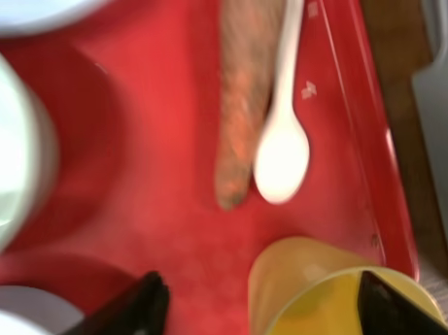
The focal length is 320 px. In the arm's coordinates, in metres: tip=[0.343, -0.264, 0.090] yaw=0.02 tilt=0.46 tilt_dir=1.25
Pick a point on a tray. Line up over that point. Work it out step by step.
Tray: pixel (120, 72)
Spot straight below the gripper: (234, 229)
Offset right in the image ≈ -0.063 m
Offset up in the image ≈ 0.087 m
Image right, in the arm's axes = (cos(yaw), sin(yaw)) = (cos(0.02), sin(0.02)) = (1.000, 0.020)
Image up, in the arm's axes = (-sin(yaw), cos(yaw)) = (-0.020, 1.000)
Move = offset right * image right + offset up * image up = -0.063 * (1.000, 0.020) + 0.087 * (-0.020, 1.000) = (-0.065, 0.086) m
Target = tip + move = (0.343, -0.264) + (-0.065, 0.086) = (0.278, -0.178) m
Length of the move = sqrt((-0.065)^2 + 0.086^2) = 0.108 m
Lined up before the move (within 0.02 m)? 0.108 >= 0.02, so no
